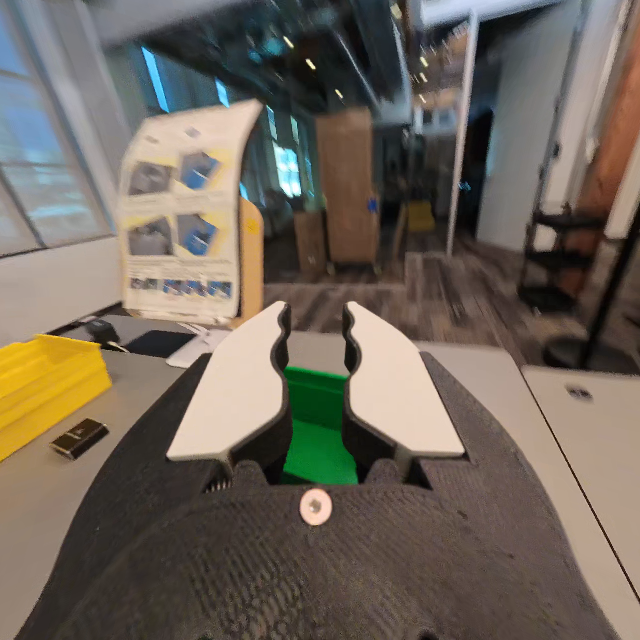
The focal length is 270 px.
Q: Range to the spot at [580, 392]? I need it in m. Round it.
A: It's about 0.49m away.
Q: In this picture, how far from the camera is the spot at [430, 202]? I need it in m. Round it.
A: Approximately 4.34m.
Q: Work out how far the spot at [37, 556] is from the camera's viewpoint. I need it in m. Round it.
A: The depth is 0.31m.
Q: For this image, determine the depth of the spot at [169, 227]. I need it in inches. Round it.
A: 21in, roughly.
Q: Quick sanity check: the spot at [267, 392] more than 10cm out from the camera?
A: No.
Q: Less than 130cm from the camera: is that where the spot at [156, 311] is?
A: Yes.
